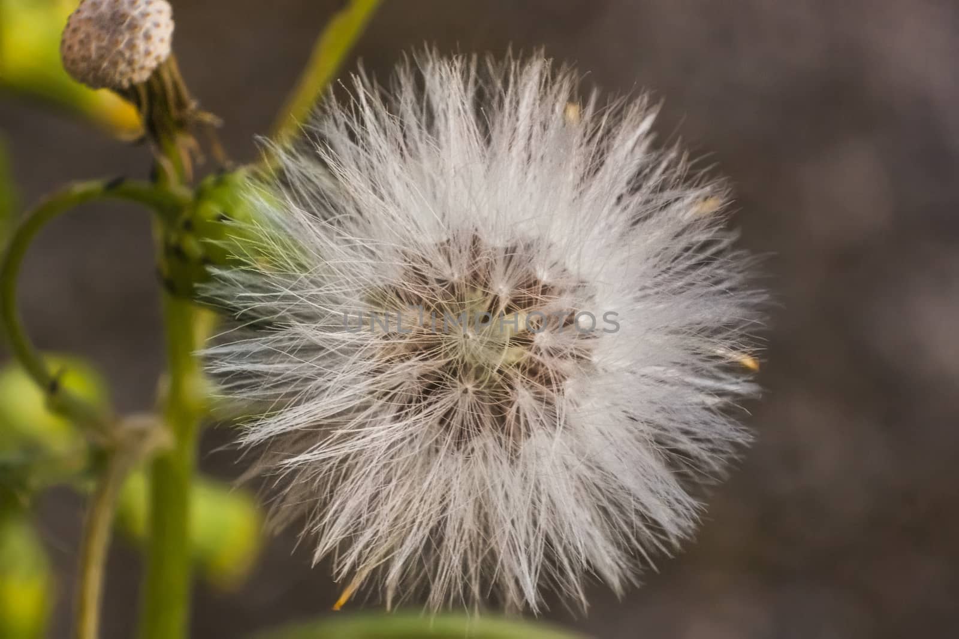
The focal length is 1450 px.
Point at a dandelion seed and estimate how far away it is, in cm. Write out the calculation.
Pixel: (487, 337)
Endpoints: (437, 57), (537, 609)
Size in the image = √((537 − 437)² + (609 − 57)²) = 561 px
Real size ≈ 2.2 cm
Depth = focal length × real size / size in the image = 1450 × 2.2 / 561 = 5.7 cm
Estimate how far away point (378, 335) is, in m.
0.057
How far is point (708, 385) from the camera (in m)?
0.057
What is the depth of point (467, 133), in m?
0.057
